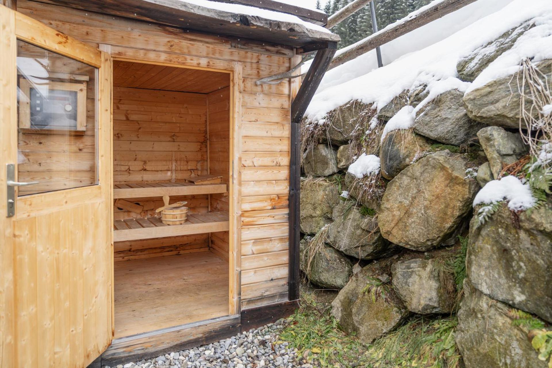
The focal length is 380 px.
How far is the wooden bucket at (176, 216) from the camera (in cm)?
392.0
